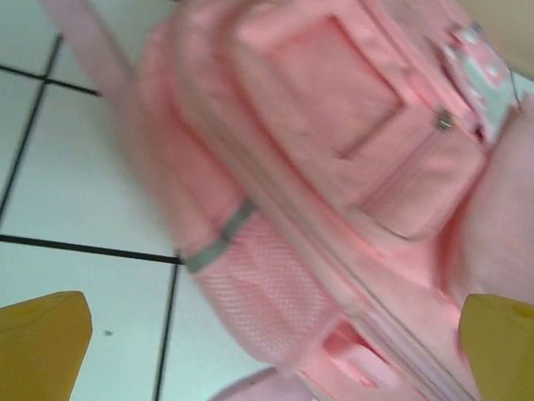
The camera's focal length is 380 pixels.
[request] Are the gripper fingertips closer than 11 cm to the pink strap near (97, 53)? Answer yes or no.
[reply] No.
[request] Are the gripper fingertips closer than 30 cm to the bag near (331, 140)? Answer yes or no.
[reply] Yes.
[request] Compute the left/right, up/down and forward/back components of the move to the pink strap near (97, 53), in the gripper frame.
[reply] 12.0 cm to the left; 3.5 cm up; 19.5 cm forward.
